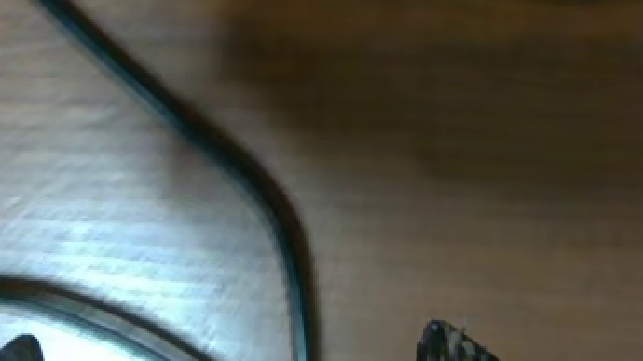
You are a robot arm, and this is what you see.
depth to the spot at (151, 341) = 14.1 centimeters
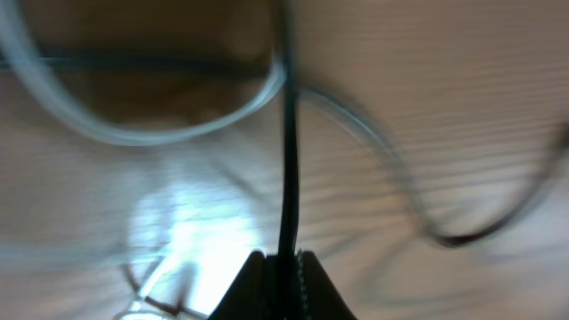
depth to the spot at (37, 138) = 11.2 centimeters
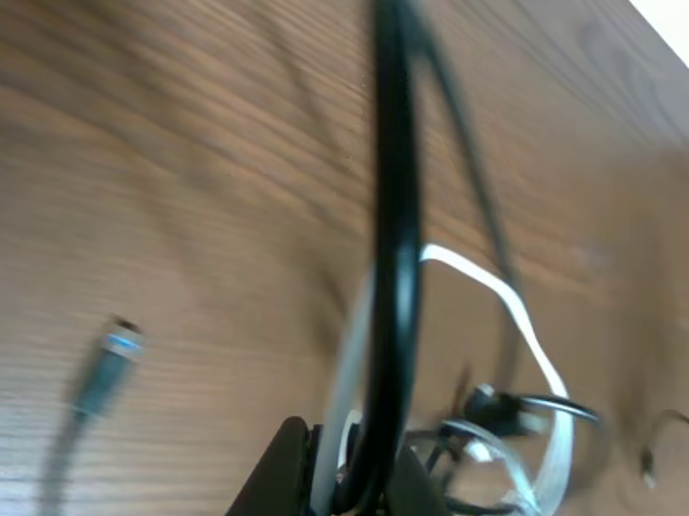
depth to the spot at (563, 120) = 50.6 centimeters
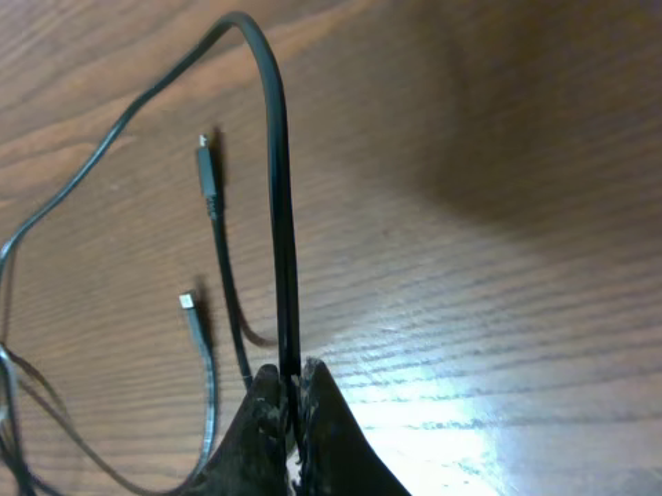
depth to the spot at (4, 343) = 25.7 centimeters
